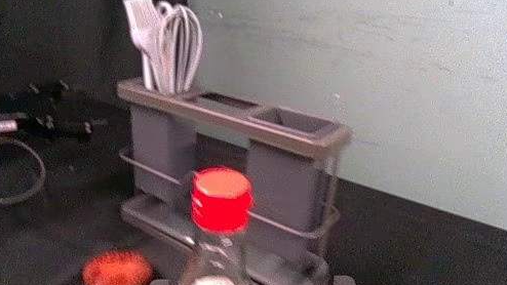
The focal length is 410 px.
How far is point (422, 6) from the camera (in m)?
0.731
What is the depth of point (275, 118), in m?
0.367
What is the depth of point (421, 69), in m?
0.763
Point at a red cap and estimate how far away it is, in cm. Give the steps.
Pixel: (221, 190)
Opposite edges: (222, 168), (222, 232)
Span in pixels = 232 - 168 = 64 px
Real span ≈ 3.4 cm
Depth = focal length * real span / span in pixels = 410 * 3.4 / 64 = 21.8 cm
